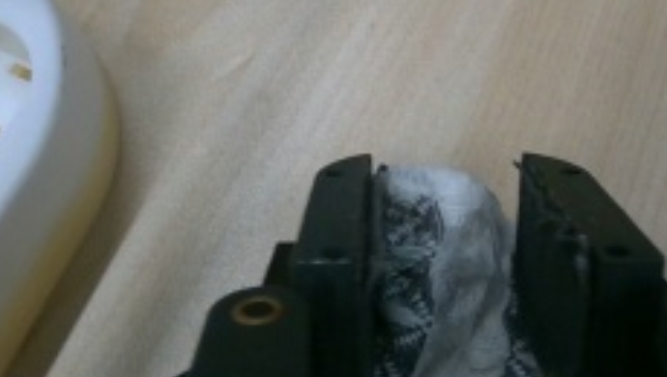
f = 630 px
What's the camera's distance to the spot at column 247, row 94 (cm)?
The range from the camera to the spot at column 247, row 94 is 12 centimetres.
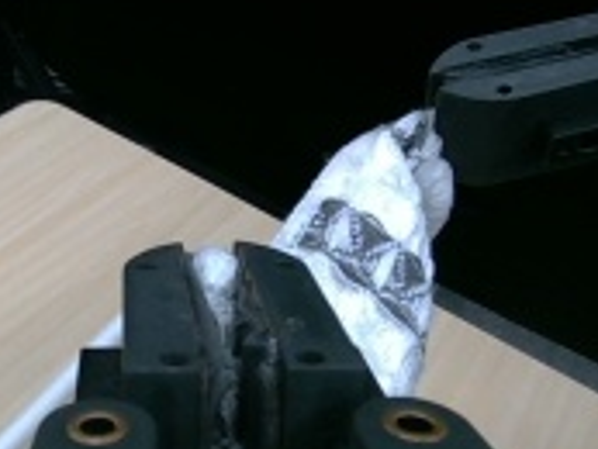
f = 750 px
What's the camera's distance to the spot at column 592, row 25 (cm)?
The range from the camera to the spot at column 592, row 25 is 18 centimetres.
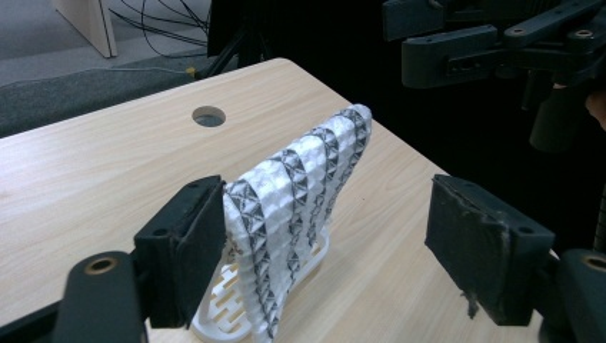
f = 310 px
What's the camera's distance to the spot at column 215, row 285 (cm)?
The range from the camera to the spot at column 215, row 285 is 30 centimetres.
